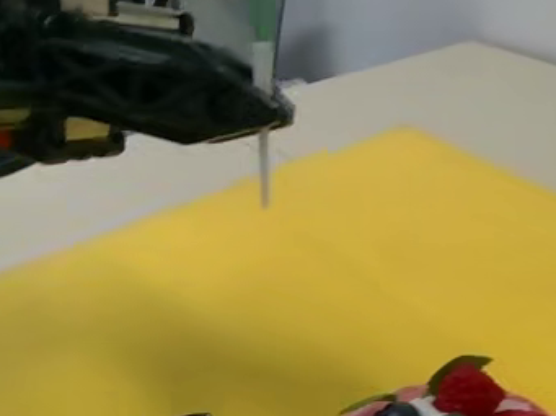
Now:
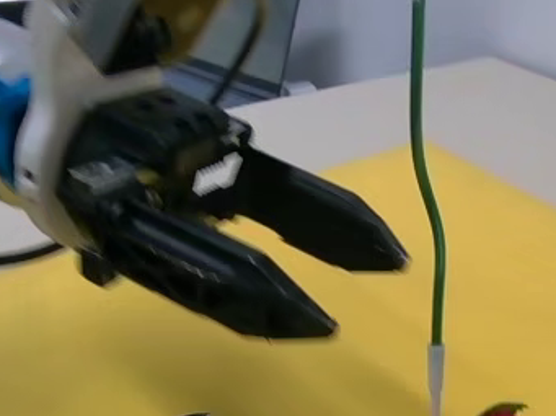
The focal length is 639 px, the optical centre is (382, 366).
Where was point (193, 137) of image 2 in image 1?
moved
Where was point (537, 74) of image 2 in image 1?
[523, 55]
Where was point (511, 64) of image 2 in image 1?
[497, 47]
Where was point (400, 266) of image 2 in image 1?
moved
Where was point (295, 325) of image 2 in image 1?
moved
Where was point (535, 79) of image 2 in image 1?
[521, 60]
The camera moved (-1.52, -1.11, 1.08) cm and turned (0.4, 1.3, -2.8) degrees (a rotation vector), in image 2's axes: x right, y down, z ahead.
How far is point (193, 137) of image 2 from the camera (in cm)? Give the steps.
Match in image 1: it moved, so can't triangulate
Depth ~ 19.8 cm
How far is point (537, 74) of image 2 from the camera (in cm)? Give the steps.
Match in image 1: (523, 55)
Lens distortion: small
Corrected for the turn = (523, 55) rotated by (-0.4, -1.3, 2.8) degrees = (522, 69)
Disparity in x = 522 - 537 = -15 px
Pixels from centre = 522 - 382 = 140 px
Depth = (focal length * move right - pixels from centre * move ahead) / disparity = (639 * (-1.52) - 140 * 1.08) / (-15) = (-971.28 - 151.2) / (-15) = -1122.48 / (-15) = 74.8 cm
